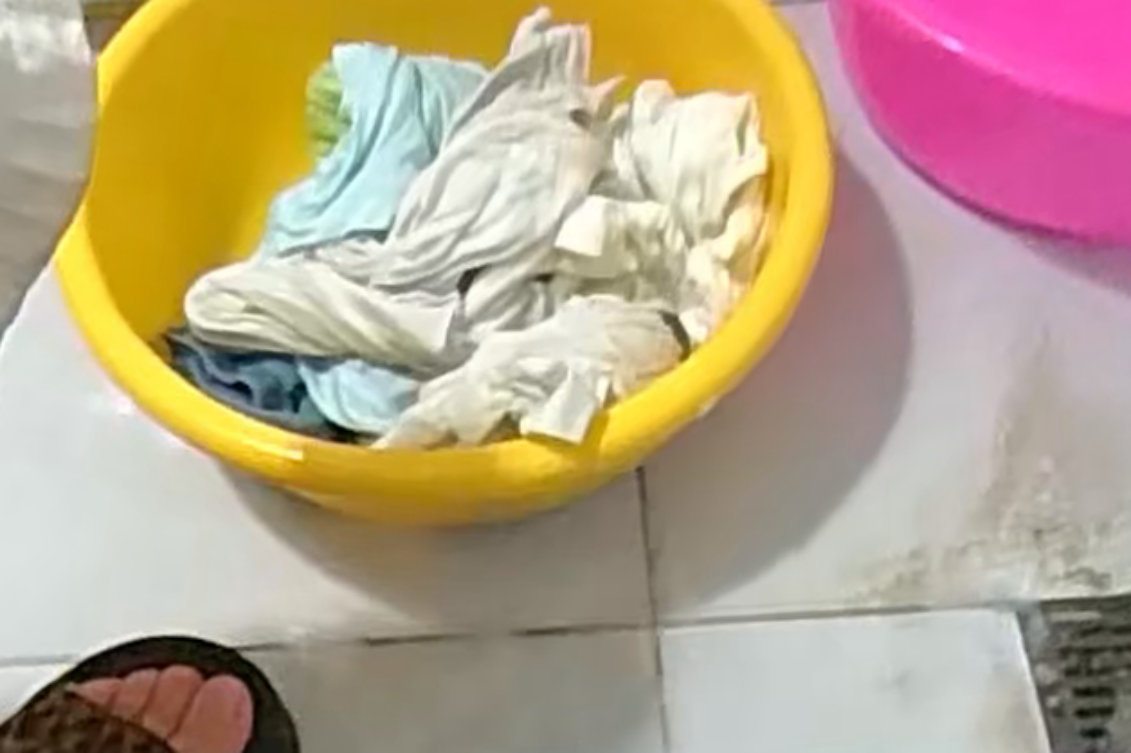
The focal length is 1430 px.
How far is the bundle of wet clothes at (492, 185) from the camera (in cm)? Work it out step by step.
Endpoints: (189, 286), (747, 286)
Actual span ≈ 25.9 cm
Span in the image = 747 - 189 = 558 px
Distance = focal length · actual span / span in the image = 1430 · 25.9 / 558 = 66.4 cm
